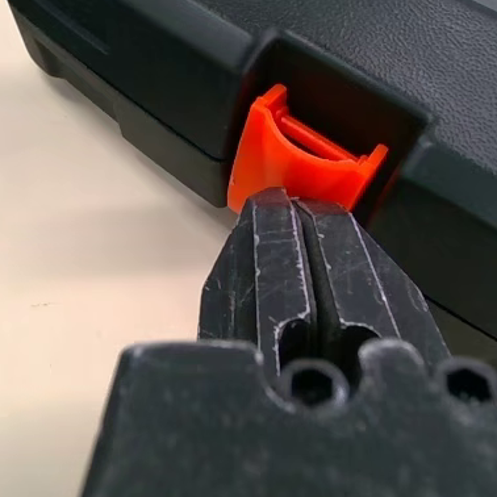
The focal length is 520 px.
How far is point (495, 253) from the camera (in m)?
0.098
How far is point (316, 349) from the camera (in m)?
0.065
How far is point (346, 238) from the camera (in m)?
0.082
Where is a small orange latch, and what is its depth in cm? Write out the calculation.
Pixel: (303, 159)
Edges: (240, 137), (355, 205)
Apparent size = √((355 − 240)² + (205 − 137)²) = 134 px
Physical size ≈ 2.9 cm
Depth = focal length × physical size / apparent size = 520 × 2.9 / 134 = 11.3 cm
